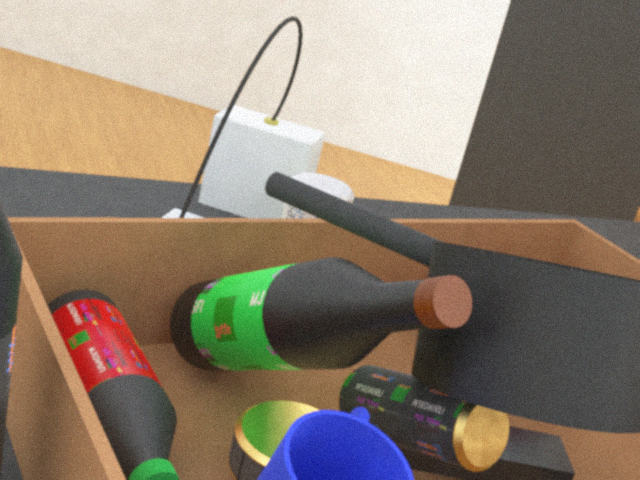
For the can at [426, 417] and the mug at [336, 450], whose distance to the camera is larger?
The can is the more distant one.
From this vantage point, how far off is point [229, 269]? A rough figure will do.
I'd say 772mm.
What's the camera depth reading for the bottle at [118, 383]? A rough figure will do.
Looks like 593mm.
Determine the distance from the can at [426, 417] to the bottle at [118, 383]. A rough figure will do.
Straight line: 210mm.
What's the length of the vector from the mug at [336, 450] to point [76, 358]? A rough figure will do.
It comes to 209mm.
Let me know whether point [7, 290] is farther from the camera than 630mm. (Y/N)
N
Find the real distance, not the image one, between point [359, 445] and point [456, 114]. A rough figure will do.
I'd say 3178mm.
